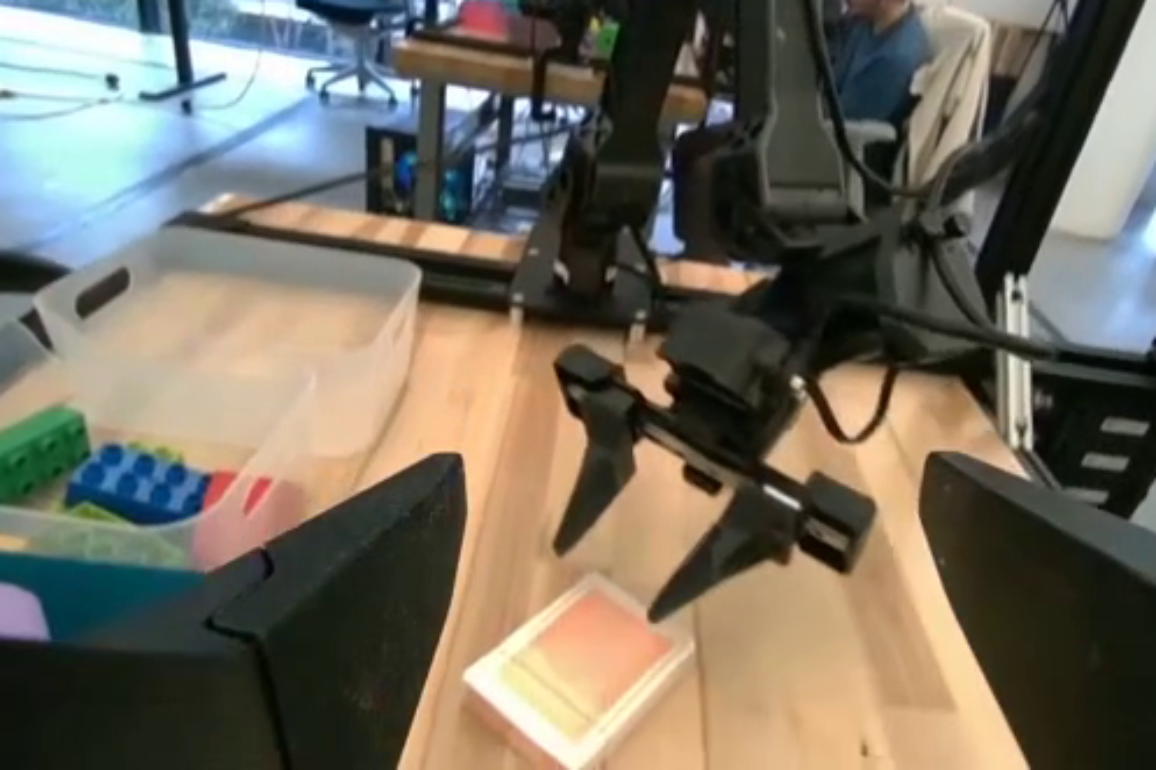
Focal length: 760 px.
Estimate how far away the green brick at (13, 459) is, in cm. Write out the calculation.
True span ≈ 3.5 cm
Opposite edges: (0, 430), (29, 491)
Span in pixels = √((29 − 0)² + (491 − 430)²) = 68 px
Depth = focal length × true span / span in pixels = 760 × 3.5 / 68 = 39.1 cm
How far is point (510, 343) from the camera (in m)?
0.63
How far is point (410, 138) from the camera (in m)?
2.45
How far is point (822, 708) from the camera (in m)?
0.37
